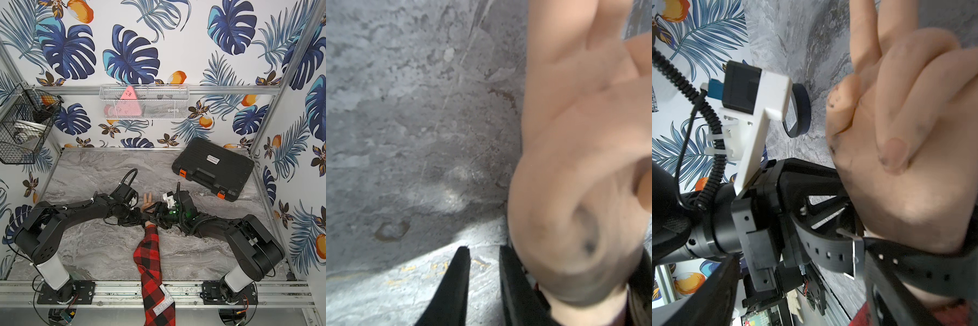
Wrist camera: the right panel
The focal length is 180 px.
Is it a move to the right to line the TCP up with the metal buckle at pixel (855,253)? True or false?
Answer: true
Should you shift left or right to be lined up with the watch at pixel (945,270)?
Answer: right
